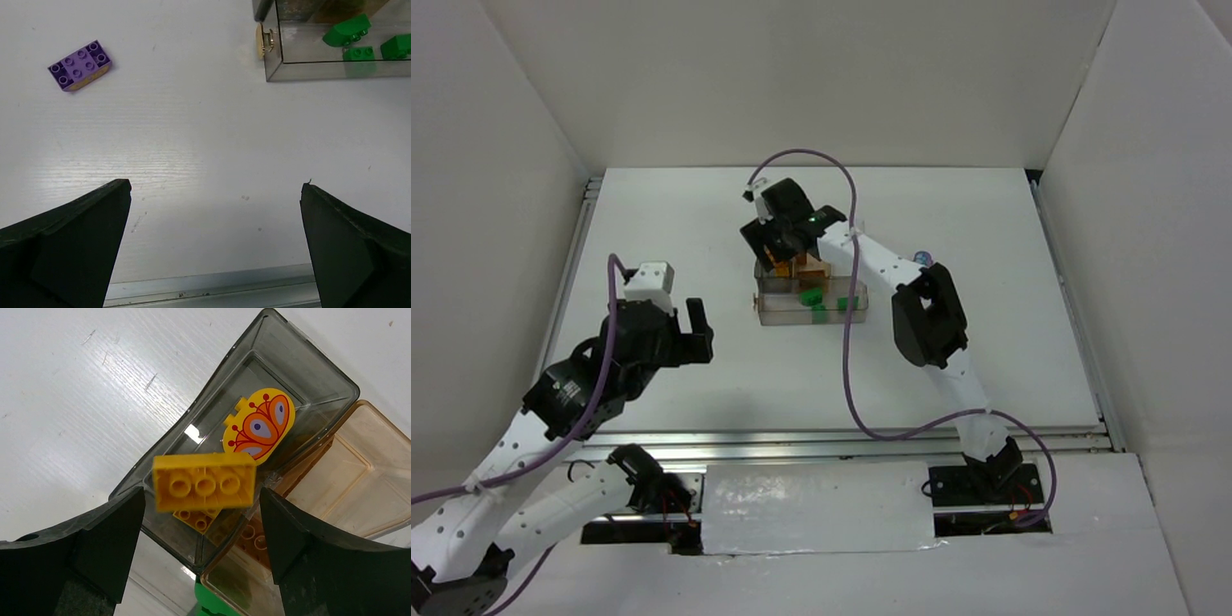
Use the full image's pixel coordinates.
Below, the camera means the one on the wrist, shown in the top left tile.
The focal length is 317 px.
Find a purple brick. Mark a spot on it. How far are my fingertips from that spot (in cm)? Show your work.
Where the fingertips would meet: pixel (213, 188), depth: about 14.9 cm
Purple brick: pixel (79, 64), depth: about 35.0 cm
Ahead = object depth - fingertip depth = 35.0 - 14.9 = 20.1 cm
Right of the fingertips: about -15.8 cm
Down from the fingertips: about -11.6 cm
Straight-line distance = sqrt(ahead^2 + right^2 + down^2) = sqrt(20.1^2 + (-15.8)^2 + (-11.6)^2) = 28.1 cm
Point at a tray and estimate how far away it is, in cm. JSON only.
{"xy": [355, 72], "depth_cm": 38.8}
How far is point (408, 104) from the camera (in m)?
0.417
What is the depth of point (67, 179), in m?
0.350
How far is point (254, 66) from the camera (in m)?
0.396
